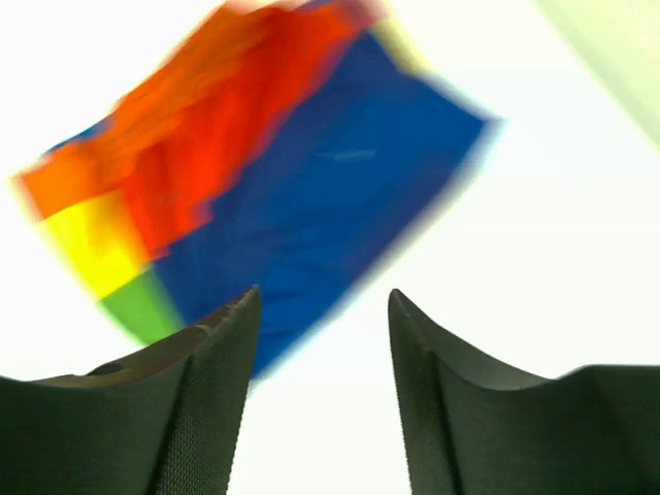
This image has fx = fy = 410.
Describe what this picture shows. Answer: Two dark gripper fingers point toward a blurry, crumpled fabric-like item in blue, red, orange, yellow and green on a white surface.
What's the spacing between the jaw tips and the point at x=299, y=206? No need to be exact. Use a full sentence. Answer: From the end effector fingertips to the point at x=299, y=206 it is 6 inches.
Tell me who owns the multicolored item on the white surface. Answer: I can't tell who owns it from a photo.
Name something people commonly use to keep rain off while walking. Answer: An umbrella
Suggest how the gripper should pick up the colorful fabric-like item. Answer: Pinch a raised fold gently
